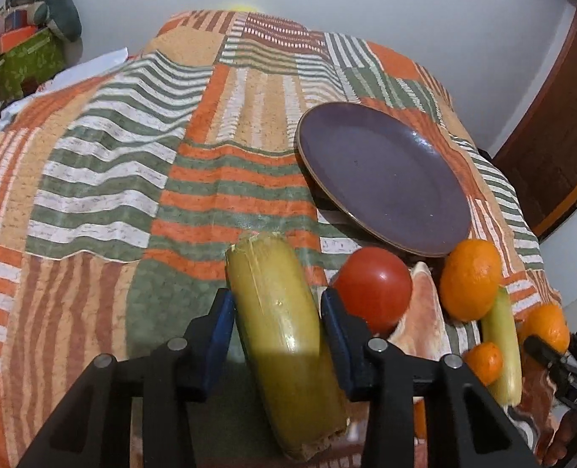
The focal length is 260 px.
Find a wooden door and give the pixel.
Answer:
(565,126)

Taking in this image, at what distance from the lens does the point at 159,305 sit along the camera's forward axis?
0.370ft

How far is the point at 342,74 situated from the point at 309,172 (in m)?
0.319

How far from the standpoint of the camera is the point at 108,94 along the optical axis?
6.95 inches

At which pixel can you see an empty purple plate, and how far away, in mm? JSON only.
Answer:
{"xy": [384, 177], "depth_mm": 230}

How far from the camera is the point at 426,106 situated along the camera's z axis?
1.219 ft

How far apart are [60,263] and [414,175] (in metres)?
0.323

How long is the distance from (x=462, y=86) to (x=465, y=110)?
218 millimetres

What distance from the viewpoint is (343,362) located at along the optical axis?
0.075 m

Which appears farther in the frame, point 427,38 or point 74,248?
point 427,38

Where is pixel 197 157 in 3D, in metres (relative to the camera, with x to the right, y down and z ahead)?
(-0.070, -0.060, 0.187)

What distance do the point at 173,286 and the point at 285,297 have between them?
0.064 meters

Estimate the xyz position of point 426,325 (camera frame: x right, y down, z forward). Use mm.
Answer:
(83, 55, 133)

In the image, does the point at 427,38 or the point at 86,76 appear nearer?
the point at 86,76

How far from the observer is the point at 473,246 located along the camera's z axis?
0.150 metres

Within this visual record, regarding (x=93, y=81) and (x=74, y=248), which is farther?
(x=93, y=81)

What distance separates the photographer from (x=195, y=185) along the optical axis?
174 millimetres

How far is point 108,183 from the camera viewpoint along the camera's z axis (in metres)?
0.150

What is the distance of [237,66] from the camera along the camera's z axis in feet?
0.996

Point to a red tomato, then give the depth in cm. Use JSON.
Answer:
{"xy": [373, 282], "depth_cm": 12.5}
